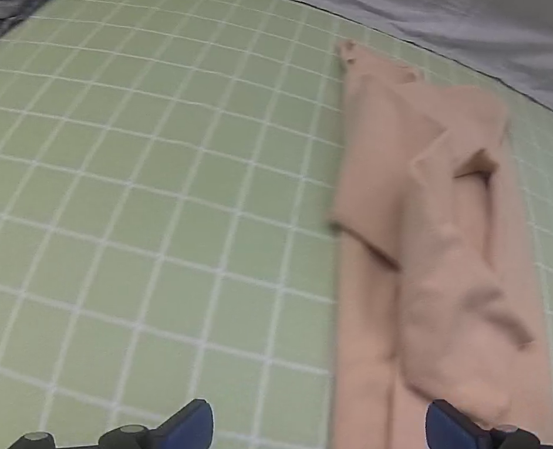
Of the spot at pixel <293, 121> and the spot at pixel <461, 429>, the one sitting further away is the spot at pixel <293, 121>.
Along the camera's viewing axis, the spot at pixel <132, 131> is 304 millimetres out.
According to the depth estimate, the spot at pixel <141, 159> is 292 millimetres from the camera.
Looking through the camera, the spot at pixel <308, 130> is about 349 millimetres away.
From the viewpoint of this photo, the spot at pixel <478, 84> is 496 millimetres away.
